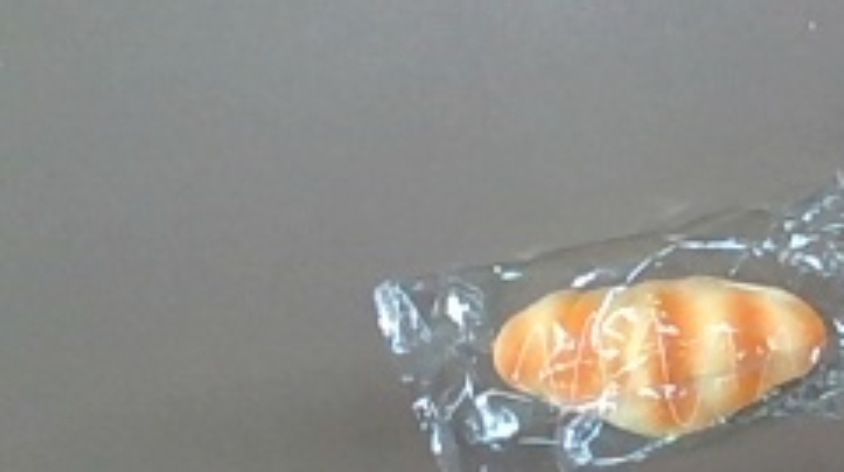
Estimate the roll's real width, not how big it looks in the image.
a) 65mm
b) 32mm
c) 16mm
a)
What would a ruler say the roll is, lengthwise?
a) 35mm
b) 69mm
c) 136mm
c)
